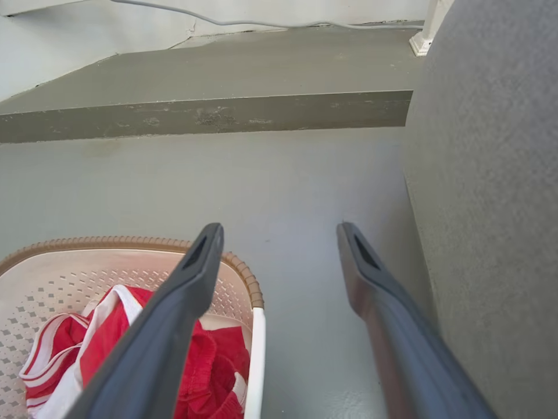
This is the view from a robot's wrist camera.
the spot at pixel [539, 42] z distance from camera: 15 centimeters
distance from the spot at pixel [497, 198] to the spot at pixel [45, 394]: 44 centimeters
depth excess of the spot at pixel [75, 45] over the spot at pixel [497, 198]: 48 centimeters
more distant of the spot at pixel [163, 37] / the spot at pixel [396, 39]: the spot at pixel [163, 37]
